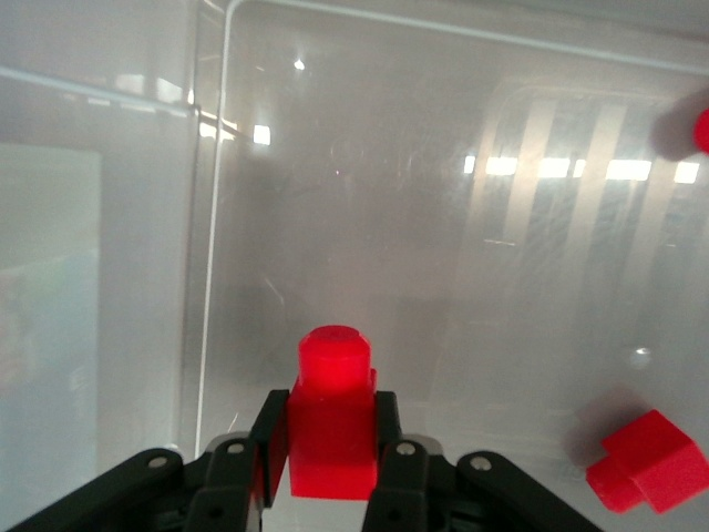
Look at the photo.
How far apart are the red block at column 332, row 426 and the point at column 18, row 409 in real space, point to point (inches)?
9 in
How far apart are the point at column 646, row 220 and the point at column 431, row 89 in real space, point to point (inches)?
5 in
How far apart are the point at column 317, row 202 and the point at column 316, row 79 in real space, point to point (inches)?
2 in
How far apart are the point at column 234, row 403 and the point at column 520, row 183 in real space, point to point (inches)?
8 in
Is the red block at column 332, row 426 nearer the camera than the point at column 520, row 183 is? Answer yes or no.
yes
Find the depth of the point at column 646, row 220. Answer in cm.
23 cm
